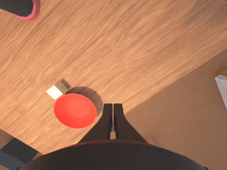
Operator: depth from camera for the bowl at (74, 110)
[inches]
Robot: 17.1 in.
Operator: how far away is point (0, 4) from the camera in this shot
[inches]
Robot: 8.4 in.
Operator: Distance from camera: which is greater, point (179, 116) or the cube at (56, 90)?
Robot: Point (179, 116).
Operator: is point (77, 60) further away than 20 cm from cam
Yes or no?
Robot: Yes.
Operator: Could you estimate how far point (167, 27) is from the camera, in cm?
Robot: 32.6 cm.
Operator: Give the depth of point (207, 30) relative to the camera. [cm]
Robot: 33.3 cm.
